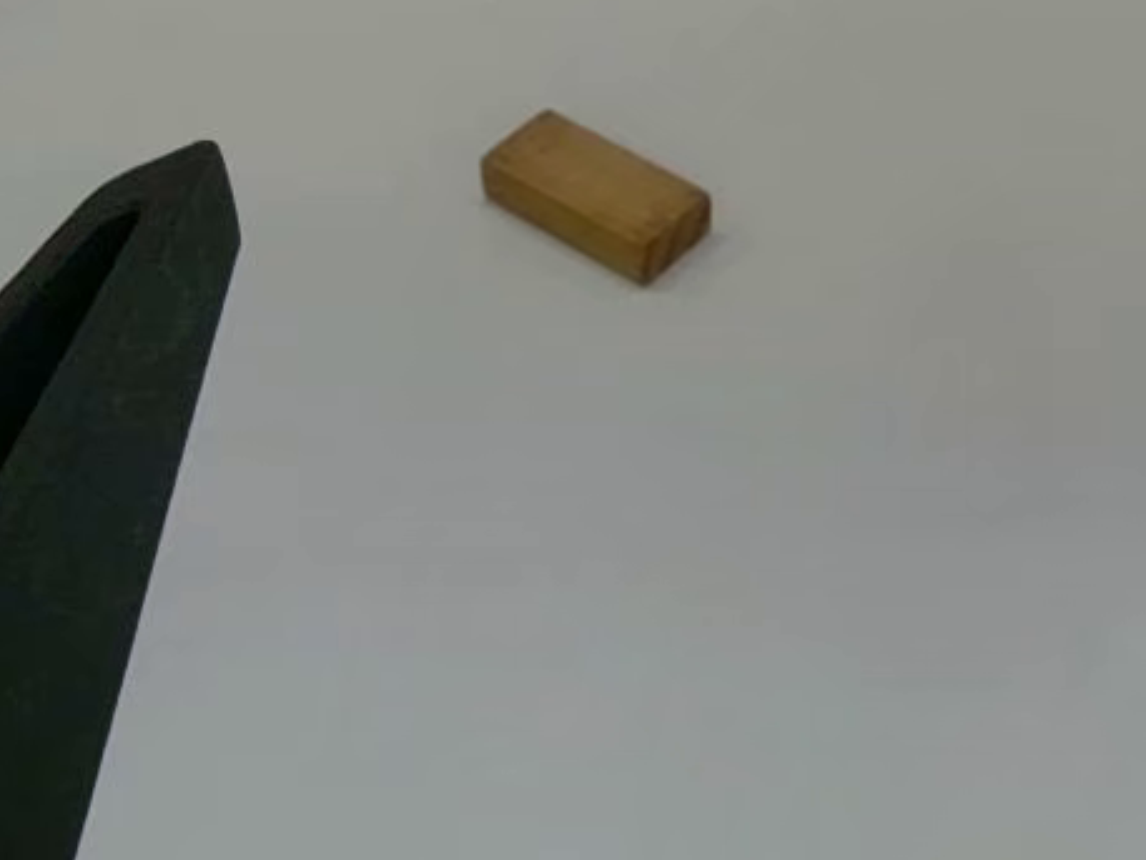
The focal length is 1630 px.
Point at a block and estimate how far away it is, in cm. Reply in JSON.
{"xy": [605, 199], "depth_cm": 42.7}
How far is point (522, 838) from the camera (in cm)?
31.4
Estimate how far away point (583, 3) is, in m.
0.529
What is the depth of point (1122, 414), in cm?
39.7
